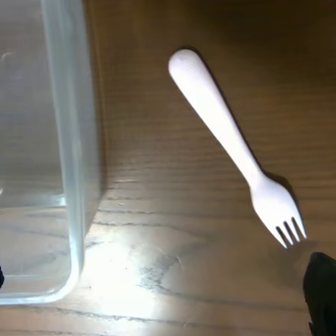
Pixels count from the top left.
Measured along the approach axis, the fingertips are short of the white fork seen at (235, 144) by 133 millimeters.
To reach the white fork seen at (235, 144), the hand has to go right.
